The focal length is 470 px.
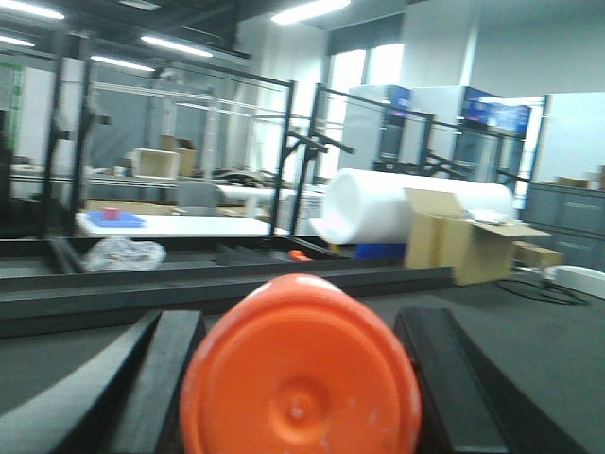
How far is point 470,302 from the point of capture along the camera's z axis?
1.441 meters

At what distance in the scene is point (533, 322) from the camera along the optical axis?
4.358ft

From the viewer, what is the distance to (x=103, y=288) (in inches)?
44.65

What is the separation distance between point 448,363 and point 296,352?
29mm

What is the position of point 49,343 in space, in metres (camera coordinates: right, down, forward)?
(-0.453, 0.258, 0.885)

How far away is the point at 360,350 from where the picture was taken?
90 mm

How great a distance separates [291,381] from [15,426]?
0.150 ft

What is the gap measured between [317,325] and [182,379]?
2.8cm

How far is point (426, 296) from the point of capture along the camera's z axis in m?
1.446

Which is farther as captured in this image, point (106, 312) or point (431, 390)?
point (106, 312)

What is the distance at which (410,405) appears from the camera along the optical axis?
8.6cm

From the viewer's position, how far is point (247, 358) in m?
0.090

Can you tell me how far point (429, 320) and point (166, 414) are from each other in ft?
0.190

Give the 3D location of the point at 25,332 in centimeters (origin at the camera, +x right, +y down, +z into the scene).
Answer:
(-51.9, 24.6, 92.0)

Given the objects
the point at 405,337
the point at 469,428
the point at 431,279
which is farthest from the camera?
the point at 431,279

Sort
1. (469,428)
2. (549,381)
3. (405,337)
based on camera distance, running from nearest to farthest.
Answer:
(469,428) → (405,337) → (549,381)

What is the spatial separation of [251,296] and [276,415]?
0.023 meters

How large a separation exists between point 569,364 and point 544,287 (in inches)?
31.67

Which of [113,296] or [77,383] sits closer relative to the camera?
[77,383]

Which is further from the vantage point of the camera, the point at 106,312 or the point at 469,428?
the point at 106,312

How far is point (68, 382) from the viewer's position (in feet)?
0.265

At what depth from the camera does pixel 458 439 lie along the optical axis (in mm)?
73

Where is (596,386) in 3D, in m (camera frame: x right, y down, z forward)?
(0.616, 0.364, 0.949)
